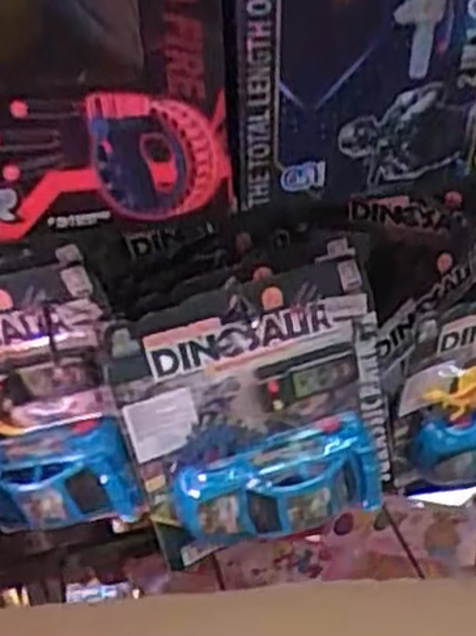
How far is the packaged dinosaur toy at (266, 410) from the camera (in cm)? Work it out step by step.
Opposite edges: (127, 442), (379, 375)
True size ≈ 19.8 cm
Apparent size = √((379 - 127)² + (442 - 375)²) = 261 px
Focal length ≈ 860 px
Distance = focal length × true size / apparent size = 860 × 19.8 / 261 = 65.2 cm
